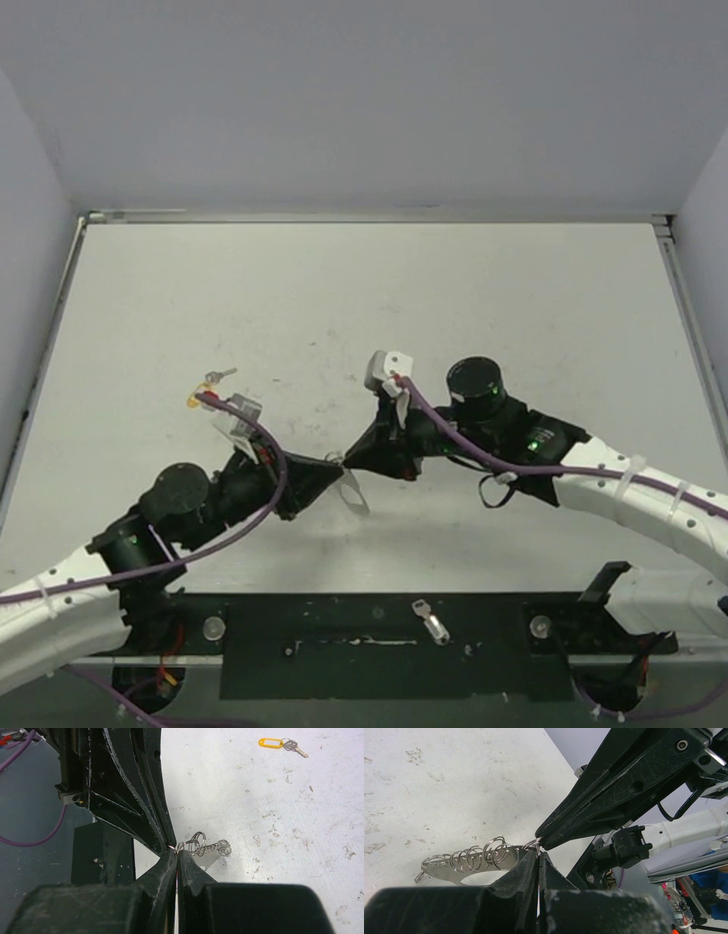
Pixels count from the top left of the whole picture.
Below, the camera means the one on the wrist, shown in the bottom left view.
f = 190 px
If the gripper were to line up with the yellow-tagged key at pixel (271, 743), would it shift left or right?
right

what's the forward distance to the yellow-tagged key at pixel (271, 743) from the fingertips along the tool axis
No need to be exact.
0.31 m

